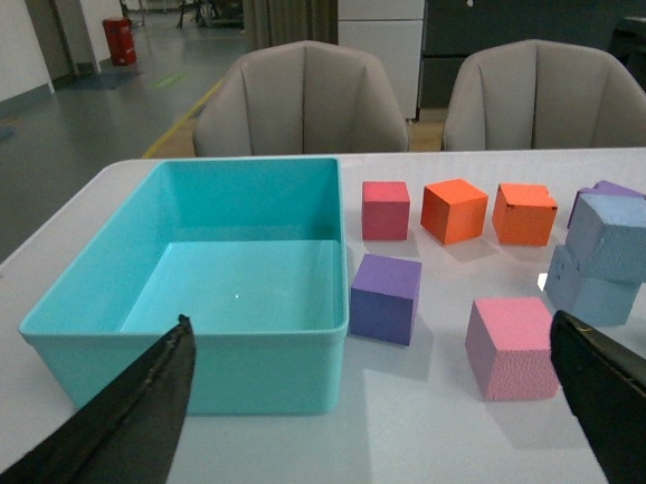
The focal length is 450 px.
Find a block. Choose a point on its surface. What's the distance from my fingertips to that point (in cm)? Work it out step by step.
Where the fingertips would meet: pixel (358, 316), depth ≈ 10.2 cm
Block: pixel (510, 328), depth ≈ 35.9 cm
Ahead = object depth - fingertip depth = 35.9 - 10.2 = 25.7 cm
Right of the fingertips ≈ 14.5 cm
Down from the fingertips ≈ 6.4 cm
Straight-line distance = sqrt(ahead^2 + right^2 + down^2) = sqrt(25.7^2 + 14.5^2 + 6.4^2) = 30.2 cm
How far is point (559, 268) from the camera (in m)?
0.46
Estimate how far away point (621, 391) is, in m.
0.08
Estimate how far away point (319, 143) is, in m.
1.08
